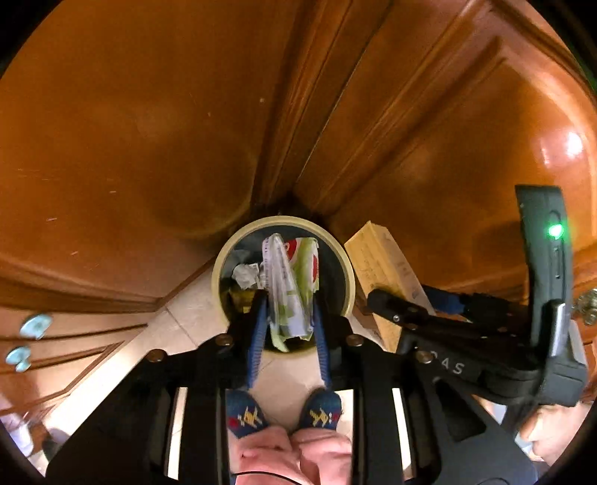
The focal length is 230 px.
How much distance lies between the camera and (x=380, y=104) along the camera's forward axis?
0.194 meters

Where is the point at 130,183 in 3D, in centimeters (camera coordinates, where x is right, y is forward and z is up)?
(-11.7, 13.4, 3.9)

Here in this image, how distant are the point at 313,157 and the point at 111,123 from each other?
0.929ft

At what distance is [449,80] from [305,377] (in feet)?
2.018

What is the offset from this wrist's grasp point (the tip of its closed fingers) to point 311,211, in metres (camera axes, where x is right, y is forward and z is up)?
(0.037, 0.309, 0.083)

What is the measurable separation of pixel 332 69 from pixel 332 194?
0.205 metres

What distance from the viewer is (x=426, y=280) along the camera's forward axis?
1.006 feet

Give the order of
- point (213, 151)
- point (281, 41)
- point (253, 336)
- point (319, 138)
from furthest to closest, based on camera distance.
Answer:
point (319, 138) > point (213, 151) > point (281, 41) > point (253, 336)

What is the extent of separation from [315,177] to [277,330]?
0.279m

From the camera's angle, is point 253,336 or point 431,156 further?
point 431,156

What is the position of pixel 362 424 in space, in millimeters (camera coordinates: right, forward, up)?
(18, 42, -48)

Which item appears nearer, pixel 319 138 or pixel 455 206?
pixel 455 206

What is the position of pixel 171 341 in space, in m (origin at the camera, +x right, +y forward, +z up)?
(-0.299, 0.469, -0.257)

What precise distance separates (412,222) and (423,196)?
0.152ft

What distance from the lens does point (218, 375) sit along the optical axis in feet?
0.199

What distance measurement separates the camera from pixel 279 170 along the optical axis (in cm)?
33.0

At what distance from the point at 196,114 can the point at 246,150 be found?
10.1 centimetres

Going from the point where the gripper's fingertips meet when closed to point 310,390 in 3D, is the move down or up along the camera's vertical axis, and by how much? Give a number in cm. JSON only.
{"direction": "down", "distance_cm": 35.0}

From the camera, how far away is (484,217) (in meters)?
0.178

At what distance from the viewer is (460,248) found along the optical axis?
225 mm

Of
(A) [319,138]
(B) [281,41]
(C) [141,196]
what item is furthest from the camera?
(A) [319,138]

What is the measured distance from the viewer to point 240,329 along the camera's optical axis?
9.2cm

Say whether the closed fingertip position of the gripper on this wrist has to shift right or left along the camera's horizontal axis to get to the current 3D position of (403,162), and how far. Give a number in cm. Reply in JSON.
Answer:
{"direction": "right", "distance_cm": 12.2}

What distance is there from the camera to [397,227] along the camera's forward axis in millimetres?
297

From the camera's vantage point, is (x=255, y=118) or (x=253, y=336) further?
(x=255, y=118)

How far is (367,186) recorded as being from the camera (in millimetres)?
293

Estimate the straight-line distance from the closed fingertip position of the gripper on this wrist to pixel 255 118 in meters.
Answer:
0.159
